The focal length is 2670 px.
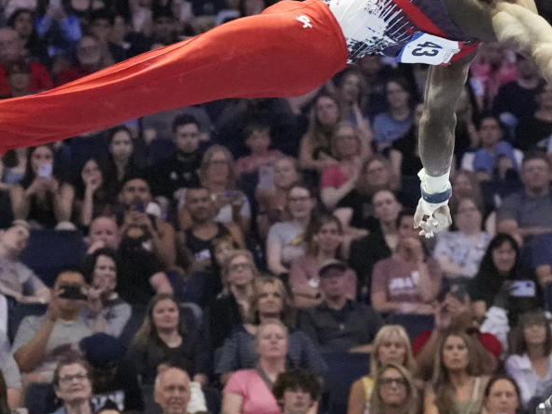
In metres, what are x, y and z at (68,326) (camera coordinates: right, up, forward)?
(-1.07, -0.62, 13.80)

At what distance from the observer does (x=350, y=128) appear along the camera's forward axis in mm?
16581

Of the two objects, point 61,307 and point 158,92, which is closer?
point 158,92

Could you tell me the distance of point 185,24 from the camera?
62.1 feet

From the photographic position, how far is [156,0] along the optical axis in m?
19.4

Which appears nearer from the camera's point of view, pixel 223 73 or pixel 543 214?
pixel 223 73

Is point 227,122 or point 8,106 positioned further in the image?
point 227,122

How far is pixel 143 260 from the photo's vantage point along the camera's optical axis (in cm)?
1483

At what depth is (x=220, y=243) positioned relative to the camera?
1507cm

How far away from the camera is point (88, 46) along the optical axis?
1778 cm

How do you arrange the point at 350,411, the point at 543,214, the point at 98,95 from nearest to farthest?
the point at 98,95 → the point at 350,411 → the point at 543,214

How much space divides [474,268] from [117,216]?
83.8 inches

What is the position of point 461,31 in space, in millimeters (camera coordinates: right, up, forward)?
(573, 542, 8213)

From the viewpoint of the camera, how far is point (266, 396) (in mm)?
13414

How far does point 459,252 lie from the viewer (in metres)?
15.8

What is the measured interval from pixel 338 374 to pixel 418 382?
25.5 inches

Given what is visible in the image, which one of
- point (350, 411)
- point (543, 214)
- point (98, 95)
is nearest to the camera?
point (98, 95)

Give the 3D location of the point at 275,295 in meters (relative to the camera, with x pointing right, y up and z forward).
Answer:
(0.00, -0.47, 14.03)

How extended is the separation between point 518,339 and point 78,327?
2354mm

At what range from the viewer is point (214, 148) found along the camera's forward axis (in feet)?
52.5

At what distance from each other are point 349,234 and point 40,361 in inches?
106

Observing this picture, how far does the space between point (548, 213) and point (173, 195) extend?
2357mm

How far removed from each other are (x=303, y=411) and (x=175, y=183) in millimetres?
3358
